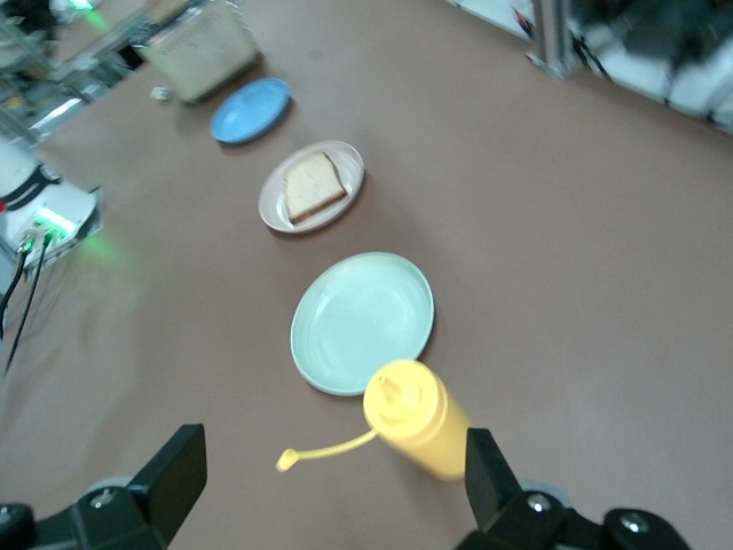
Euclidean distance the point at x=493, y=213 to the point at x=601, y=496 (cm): 35.6
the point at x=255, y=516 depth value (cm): 50.2
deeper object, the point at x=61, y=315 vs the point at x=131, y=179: point at x=131, y=179
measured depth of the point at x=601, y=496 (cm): 38.9
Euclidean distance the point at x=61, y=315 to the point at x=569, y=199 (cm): 94.8
